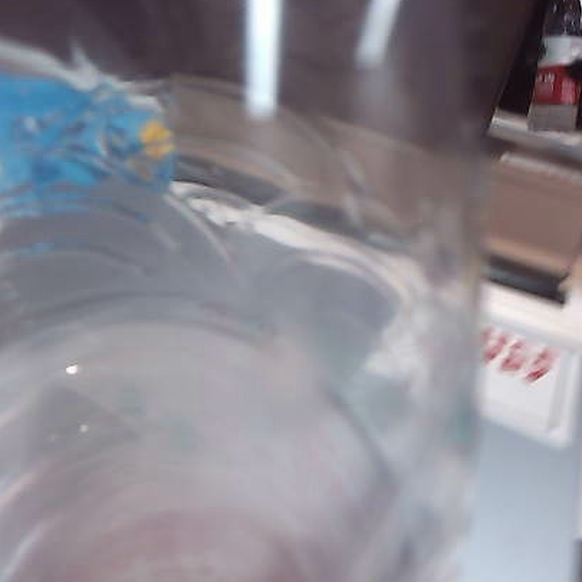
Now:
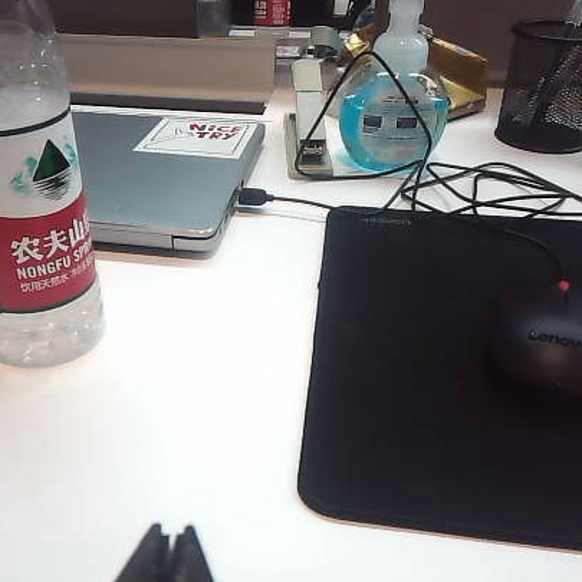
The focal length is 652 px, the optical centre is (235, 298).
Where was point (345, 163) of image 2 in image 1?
out of view
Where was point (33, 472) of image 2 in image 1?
out of view
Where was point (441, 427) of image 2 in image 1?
out of view
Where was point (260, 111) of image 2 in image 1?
[561, 295]
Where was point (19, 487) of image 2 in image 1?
out of view
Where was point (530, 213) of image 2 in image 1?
out of view
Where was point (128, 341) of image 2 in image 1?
out of view
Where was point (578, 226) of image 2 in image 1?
out of view
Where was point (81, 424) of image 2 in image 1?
out of view
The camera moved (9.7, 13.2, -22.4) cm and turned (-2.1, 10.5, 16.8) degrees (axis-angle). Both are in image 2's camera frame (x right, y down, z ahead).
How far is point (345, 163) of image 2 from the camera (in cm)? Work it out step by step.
In image 1: out of view, so can't triangulate
Depth by eye ≈ 56.8 cm
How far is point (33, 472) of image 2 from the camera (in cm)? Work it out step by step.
In image 1: out of view, so can't triangulate
Depth by eye ≈ 28.1 cm
